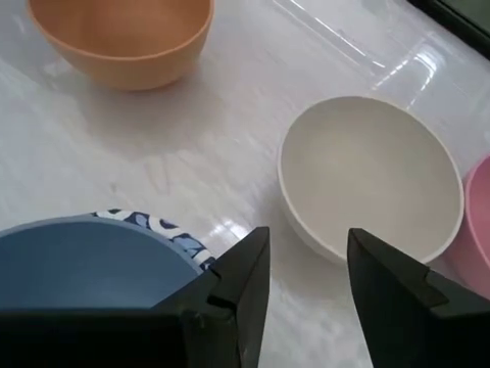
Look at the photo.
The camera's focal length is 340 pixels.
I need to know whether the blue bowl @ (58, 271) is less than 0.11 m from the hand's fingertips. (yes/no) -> No.
